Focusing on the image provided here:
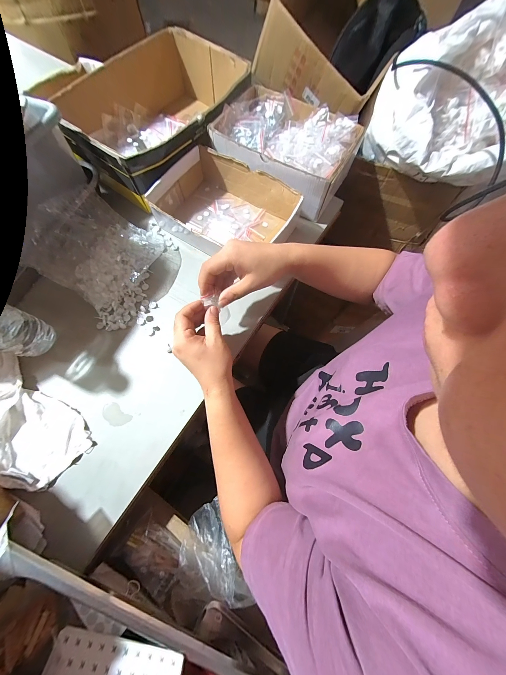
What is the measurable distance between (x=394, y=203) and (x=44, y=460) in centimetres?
80.5

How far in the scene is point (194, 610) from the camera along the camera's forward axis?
1.028ft

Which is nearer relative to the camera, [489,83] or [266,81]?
[489,83]

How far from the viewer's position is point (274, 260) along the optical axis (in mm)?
298

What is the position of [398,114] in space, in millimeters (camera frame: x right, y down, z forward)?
(241, -370, 379)

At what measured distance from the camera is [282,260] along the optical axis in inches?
11.83

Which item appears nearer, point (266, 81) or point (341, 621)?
point (341, 621)

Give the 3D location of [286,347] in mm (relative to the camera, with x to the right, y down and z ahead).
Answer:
(152, 44, 1026)

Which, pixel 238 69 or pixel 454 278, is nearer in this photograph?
pixel 454 278

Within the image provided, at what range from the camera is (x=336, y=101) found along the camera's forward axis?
1.481 ft

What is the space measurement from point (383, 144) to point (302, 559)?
636mm

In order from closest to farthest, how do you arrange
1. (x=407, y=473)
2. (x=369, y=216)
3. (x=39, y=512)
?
(x=407, y=473), (x=39, y=512), (x=369, y=216)

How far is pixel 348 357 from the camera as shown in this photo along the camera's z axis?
0.33m

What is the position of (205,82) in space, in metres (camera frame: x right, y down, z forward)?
(-0.110, -0.594, 0.532)

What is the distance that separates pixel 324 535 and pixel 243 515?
128 millimetres

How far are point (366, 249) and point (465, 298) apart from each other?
34.8 centimetres

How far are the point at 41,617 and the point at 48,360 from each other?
0.31 metres

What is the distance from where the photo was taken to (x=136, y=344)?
15.19 inches

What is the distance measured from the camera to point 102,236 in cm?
41.2

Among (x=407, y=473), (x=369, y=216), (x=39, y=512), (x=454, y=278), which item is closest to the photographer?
(x=454, y=278)

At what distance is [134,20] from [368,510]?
6.068ft

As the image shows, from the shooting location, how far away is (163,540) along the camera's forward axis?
0.35m

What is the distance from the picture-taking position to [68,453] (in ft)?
1.08
